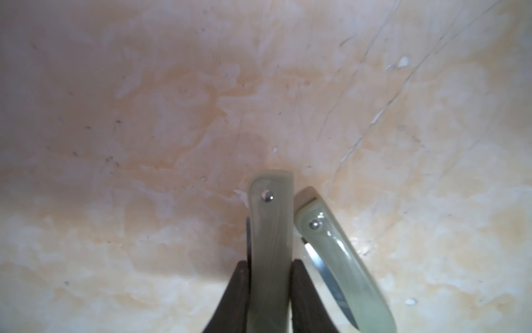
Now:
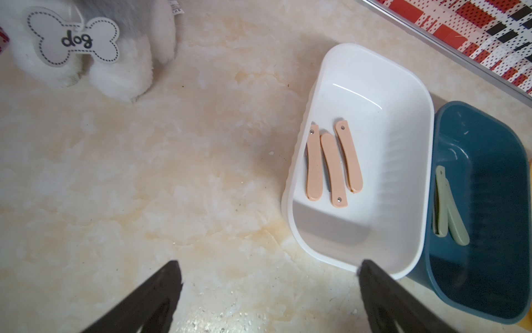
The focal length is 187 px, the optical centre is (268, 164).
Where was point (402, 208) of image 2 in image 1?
out of view
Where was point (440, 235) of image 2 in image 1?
out of view
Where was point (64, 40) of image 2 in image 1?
out of view
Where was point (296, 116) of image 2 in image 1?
out of view
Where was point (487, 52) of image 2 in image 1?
out of view
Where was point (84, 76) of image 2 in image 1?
out of view
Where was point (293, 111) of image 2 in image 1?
out of view
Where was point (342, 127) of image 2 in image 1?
out of view
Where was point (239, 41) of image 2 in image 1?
out of view
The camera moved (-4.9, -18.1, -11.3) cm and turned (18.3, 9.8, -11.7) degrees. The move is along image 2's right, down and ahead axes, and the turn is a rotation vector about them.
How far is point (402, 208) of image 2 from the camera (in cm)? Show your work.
Match in image 1: out of view, so can't triangulate
Estimated depth ≈ 23.8 cm
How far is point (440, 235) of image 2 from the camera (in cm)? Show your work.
Match in image 1: out of view, so can't triangulate
Estimated depth ≈ 28.2 cm
